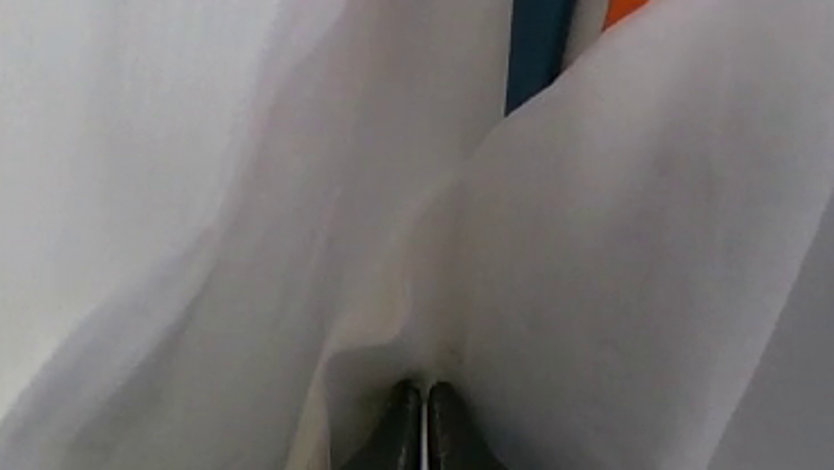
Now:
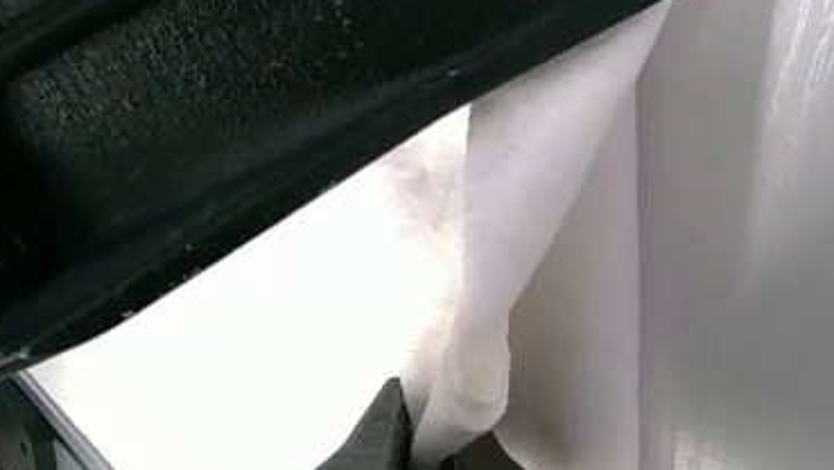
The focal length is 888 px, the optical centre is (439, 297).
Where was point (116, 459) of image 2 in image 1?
out of view
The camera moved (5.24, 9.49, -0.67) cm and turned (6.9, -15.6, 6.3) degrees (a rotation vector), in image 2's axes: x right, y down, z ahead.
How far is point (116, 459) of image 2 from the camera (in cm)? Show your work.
Same point in image 1: out of view, so can't triangulate
Depth ≈ 33.6 cm
